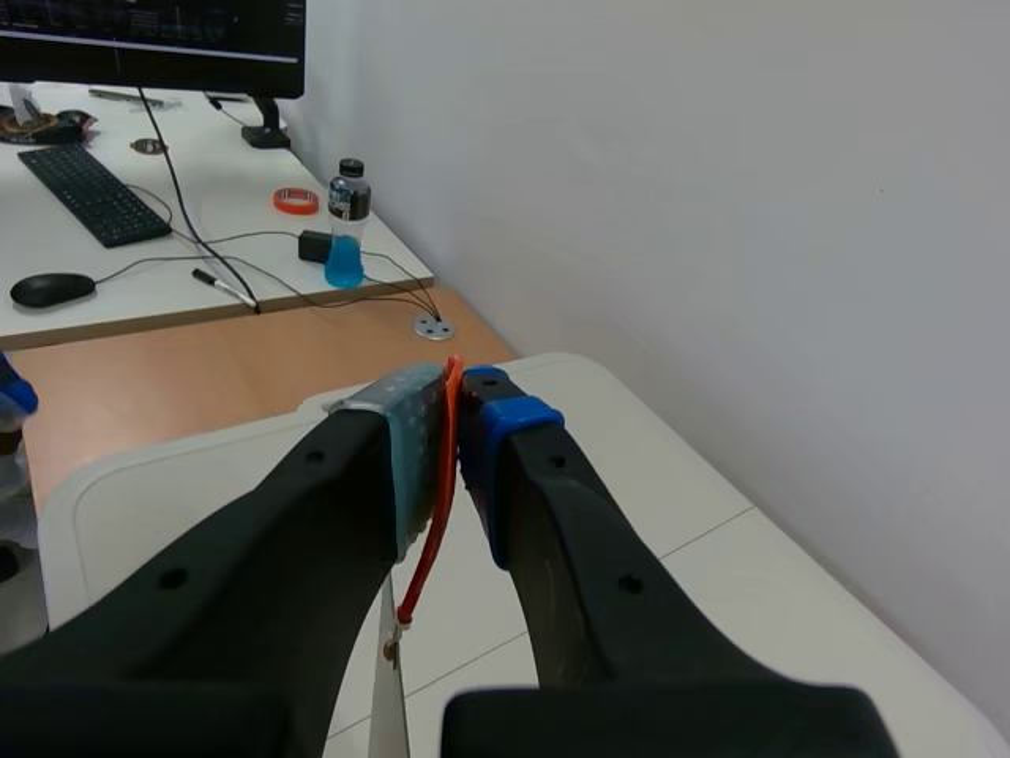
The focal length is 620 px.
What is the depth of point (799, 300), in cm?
64.6
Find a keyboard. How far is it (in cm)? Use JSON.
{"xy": [111, 212], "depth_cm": 109.5}
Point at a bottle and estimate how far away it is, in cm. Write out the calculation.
Position in the image: (349, 190)
Opposite edges: (345, 288), (351, 159)
Size in the image = sqrt((351 - 345)^2 + (288 - 159)^2) = 129 px
Physical size ≈ 22.5 cm
Depth = focal length * physical size / size in the image = 620 * 22.5 / 129 = 108.1 cm
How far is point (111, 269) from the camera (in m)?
0.989
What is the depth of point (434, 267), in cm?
122.4
